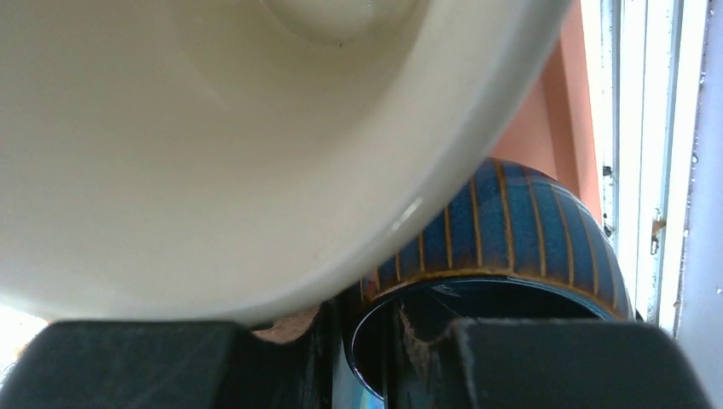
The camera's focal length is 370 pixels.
- point x=476, y=265 observed depth: 3 inches
- point x=668, y=169 observed depth: 9 inches
- point x=518, y=212 observed depth: 4 inches
- point x=591, y=31 observed depth: 7 inches
- point x=401, y=276 observed depth: 4 inches
